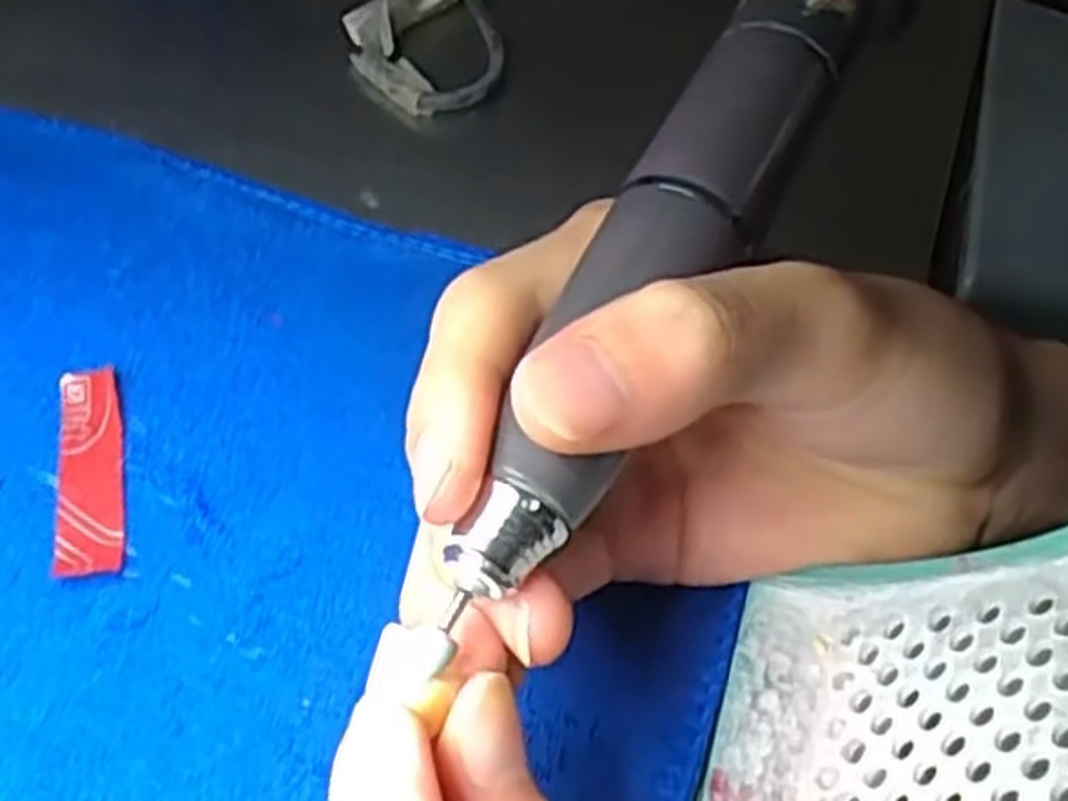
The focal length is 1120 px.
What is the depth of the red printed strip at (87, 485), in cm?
25.5
